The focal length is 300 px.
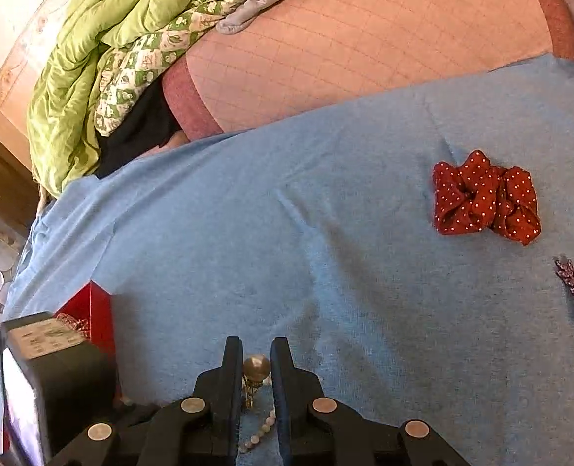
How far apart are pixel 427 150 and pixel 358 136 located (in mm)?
90

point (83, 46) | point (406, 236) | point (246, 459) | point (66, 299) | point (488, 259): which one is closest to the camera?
point (246, 459)

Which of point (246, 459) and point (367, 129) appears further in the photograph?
point (367, 129)

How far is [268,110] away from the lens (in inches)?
18.86

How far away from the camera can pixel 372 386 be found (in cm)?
16.6

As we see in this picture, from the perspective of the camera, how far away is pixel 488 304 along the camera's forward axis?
166mm

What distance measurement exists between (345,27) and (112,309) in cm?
51.1

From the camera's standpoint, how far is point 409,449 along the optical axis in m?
0.056

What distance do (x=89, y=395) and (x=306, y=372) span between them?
72 mm

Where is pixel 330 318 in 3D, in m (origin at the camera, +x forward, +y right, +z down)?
(0.210, 0.032, 0.061)

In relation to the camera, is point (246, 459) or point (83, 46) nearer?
point (246, 459)

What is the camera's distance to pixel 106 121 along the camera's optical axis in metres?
0.544

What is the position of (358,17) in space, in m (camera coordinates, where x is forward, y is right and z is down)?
(0.359, 0.116, -0.324)

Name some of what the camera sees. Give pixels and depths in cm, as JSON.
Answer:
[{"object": "small gold earring", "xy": [256, 371], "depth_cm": 11.8}]

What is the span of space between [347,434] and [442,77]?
490 millimetres

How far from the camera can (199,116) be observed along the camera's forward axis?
509 mm

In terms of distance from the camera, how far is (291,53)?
16.18 inches

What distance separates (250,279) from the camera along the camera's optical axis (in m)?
0.265
